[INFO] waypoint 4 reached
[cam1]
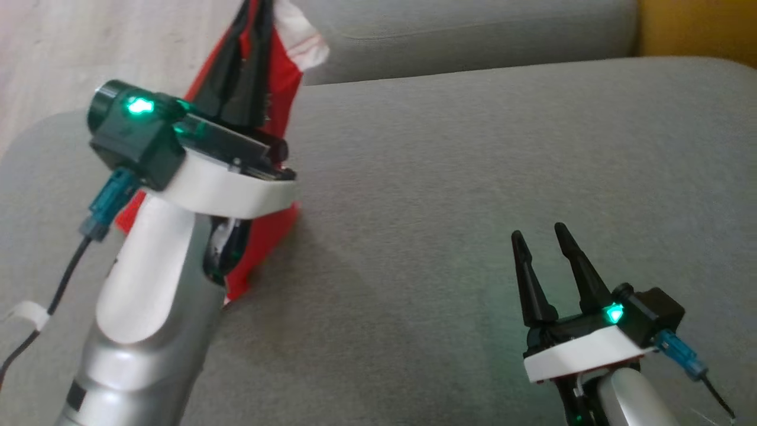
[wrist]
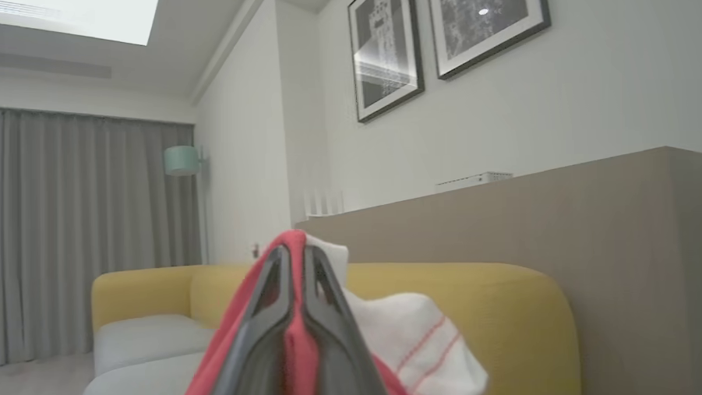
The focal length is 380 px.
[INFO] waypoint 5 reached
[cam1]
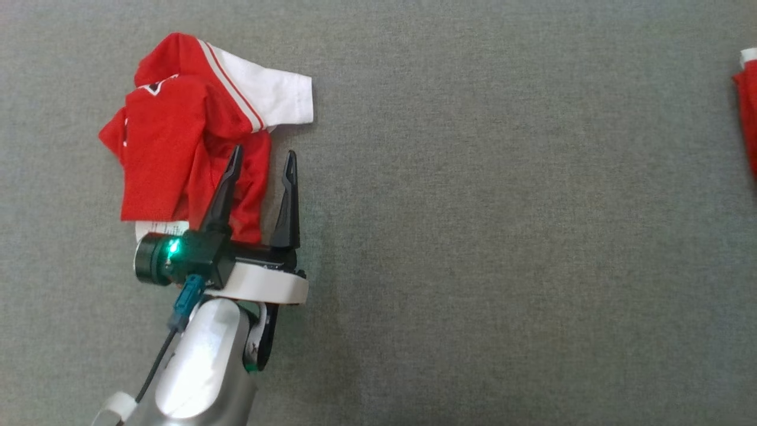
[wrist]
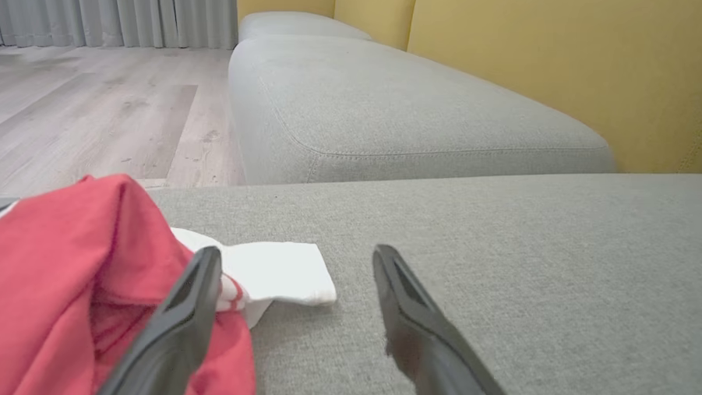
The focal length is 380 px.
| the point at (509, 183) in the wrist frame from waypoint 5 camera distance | 37 centimeters |
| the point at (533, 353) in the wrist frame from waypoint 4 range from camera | 76 centimeters |
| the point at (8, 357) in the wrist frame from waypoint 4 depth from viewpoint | 241 centimeters |
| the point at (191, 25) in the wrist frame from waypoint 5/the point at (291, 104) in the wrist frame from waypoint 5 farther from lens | the point at (191, 25) in the wrist frame from waypoint 5 |
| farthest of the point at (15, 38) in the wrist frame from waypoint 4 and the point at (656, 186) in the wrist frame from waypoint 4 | the point at (15, 38) in the wrist frame from waypoint 4 |
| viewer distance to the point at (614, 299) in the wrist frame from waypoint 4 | 84 centimeters |
